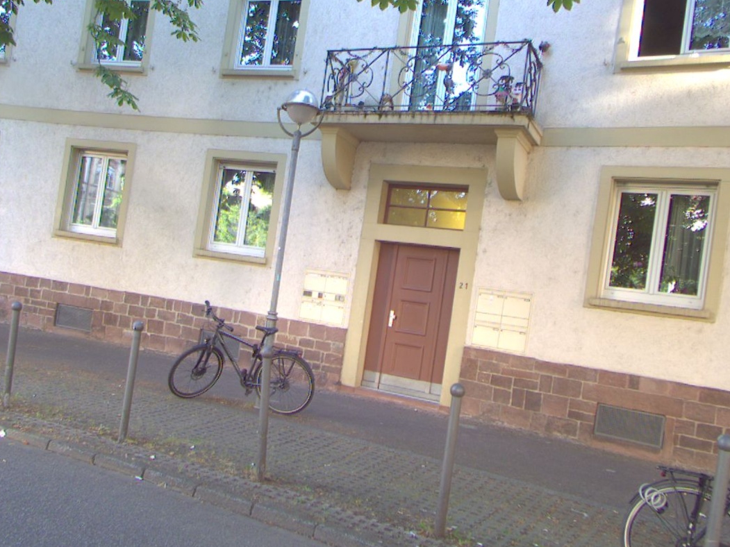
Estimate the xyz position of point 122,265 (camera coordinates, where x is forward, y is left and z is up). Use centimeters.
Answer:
(1198, 435, 13)

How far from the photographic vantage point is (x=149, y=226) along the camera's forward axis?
11.9 metres

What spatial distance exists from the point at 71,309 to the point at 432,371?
670cm

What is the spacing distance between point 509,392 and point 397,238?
8.93 feet

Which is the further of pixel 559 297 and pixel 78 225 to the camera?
pixel 78 225

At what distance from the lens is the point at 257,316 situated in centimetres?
1110

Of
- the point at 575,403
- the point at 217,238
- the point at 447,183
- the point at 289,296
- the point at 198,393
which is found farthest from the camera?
the point at 217,238

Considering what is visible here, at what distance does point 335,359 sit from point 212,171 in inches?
151

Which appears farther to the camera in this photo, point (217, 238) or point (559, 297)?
point (217, 238)

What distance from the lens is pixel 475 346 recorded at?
981 cm

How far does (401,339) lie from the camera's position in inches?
413

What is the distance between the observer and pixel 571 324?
927cm

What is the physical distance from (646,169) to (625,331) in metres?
2.01

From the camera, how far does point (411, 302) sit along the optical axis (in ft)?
34.4

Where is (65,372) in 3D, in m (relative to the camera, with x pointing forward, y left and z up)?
(8.78, 3.96, -1.26)

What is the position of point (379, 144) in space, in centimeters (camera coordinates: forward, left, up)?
(1070, -20, 192)

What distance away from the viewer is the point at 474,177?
394 inches

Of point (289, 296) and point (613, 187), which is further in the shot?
point (289, 296)

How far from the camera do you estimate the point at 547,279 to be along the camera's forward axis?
31.1 ft

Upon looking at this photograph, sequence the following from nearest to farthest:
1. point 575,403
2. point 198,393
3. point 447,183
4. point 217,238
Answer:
point 198,393 → point 575,403 → point 447,183 → point 217,238

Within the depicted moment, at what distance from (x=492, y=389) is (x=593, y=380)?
1319 millimetres

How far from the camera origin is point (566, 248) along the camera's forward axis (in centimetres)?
938

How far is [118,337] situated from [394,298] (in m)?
5.02
